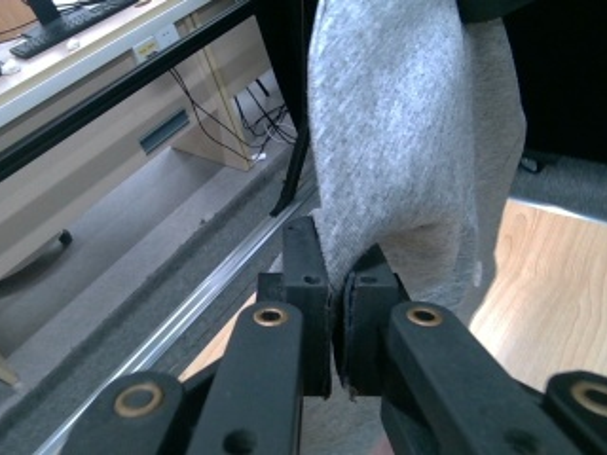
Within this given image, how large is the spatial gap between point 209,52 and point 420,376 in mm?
1584

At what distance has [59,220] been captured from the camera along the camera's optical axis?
1229 millimetres

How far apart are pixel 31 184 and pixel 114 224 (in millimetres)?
591

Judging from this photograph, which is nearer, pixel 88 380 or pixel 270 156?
pixel 88 380

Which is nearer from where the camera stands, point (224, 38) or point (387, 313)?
point (387, 313)

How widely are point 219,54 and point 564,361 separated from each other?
145.2 centimetres

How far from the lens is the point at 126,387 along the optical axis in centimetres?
6.0

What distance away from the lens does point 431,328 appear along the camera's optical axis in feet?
0.235

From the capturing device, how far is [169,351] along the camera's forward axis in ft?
4.026

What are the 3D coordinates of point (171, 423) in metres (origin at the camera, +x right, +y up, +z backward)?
(-0.018, -0.026, -0.054)

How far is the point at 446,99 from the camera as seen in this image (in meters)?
0.112

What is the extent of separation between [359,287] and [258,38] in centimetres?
173.9

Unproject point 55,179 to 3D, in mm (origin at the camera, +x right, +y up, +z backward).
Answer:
(-737, 144, -1180)

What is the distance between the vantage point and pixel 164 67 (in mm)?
986

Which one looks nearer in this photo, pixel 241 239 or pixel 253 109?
pixel 241 239

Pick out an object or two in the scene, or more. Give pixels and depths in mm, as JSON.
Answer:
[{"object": "grey fabric", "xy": [395, 143], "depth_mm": 96}]

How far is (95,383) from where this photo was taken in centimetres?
120.1

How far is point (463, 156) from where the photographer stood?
13.4 cm
